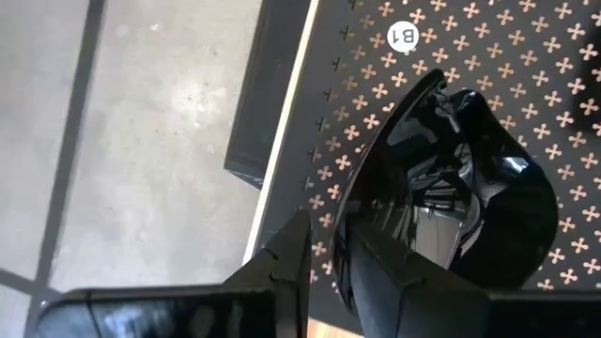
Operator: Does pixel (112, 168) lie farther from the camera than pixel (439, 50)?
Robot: Yes.
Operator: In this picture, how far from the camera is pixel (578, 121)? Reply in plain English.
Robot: Its depth is about 143mm.
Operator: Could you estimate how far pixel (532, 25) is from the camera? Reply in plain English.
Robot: Roughly 144mm from the viewpoint.
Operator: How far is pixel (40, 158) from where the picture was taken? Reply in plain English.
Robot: Pixel (40, 158) sits about 1328mm away.
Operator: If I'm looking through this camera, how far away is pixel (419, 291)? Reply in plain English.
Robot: Estimated at 56mm.
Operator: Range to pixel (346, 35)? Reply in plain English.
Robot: 155mm or so.
